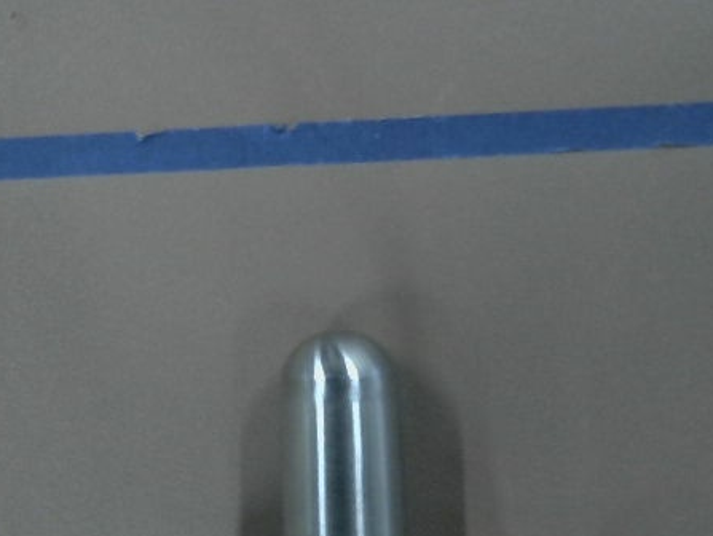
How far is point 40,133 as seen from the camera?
0.535ft

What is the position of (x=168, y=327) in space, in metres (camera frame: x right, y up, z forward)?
(-0.041, -0.013, 0.162)

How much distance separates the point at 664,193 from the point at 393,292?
0.206 feet

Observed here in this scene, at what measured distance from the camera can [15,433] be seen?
16.1cm

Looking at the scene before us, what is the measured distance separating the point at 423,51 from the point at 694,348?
8.7cm

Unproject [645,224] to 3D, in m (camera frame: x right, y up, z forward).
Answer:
(0.063, 0.010, 0.165)

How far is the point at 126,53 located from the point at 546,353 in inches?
4.51

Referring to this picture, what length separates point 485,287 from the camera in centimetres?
16.4

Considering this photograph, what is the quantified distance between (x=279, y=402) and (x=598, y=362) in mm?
69

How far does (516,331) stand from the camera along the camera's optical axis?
0.16 m

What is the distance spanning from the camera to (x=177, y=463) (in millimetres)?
161

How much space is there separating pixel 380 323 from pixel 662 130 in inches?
2.96

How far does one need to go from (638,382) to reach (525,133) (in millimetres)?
59

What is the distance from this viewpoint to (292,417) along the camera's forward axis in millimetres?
154

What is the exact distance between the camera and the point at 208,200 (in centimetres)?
16.3

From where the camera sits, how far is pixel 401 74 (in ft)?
0.54

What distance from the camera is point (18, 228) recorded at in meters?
0.16

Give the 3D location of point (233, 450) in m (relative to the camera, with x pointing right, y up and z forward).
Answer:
(-0.027, -0.039, 0.161)
